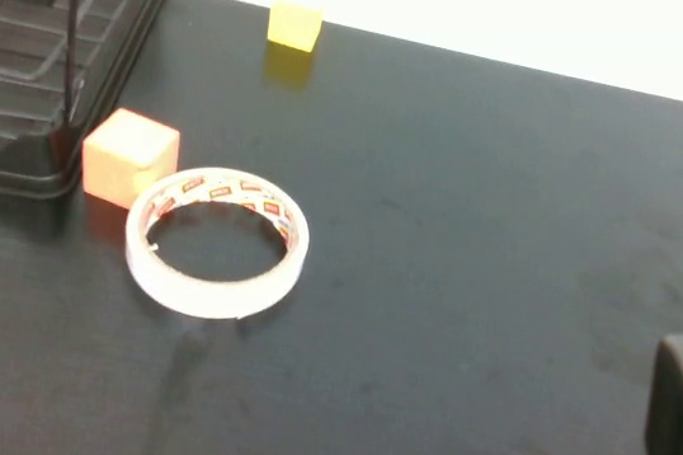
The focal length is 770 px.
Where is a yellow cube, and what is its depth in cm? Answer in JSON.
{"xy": [295, 26], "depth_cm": 58.8}
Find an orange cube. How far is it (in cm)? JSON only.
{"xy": [131, 150], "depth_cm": 41.4}
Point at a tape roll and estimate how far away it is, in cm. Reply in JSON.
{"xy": [187, 295], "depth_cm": 38.3}
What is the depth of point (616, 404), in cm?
41.8
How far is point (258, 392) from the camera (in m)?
0.366
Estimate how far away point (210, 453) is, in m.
0.338
